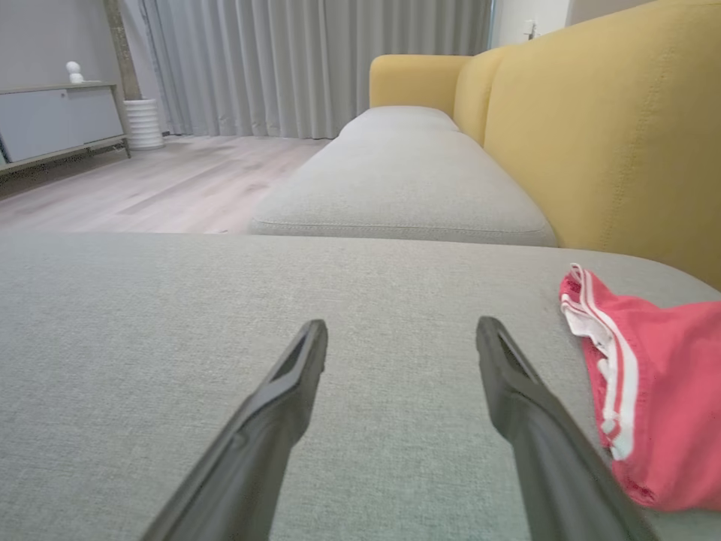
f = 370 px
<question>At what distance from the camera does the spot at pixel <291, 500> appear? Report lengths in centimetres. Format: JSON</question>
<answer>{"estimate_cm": 16.9}</answer>
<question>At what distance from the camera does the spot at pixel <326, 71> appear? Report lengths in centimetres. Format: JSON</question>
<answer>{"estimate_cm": 348.6}</answer>
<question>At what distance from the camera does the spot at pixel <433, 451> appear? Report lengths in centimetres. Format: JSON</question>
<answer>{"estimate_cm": 18.6}</answer>
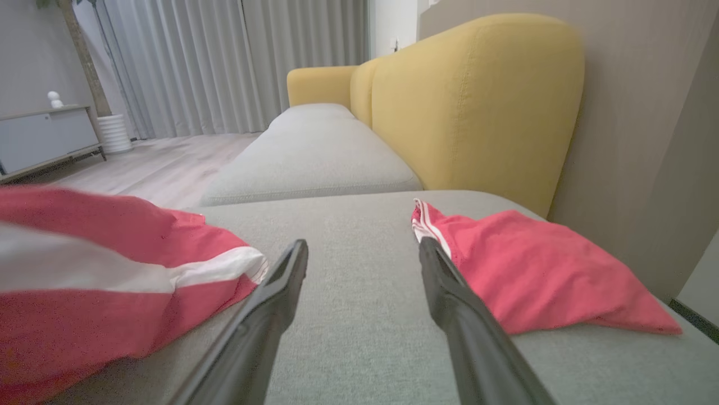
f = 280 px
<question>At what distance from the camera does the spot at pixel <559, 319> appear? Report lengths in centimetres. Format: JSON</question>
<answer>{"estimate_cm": 22.1}</answer>
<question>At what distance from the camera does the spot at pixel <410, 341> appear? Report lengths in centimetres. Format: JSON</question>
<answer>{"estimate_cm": 21.6}</answer>
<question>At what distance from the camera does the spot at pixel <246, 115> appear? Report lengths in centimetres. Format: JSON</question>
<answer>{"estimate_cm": 349.7}</answer>
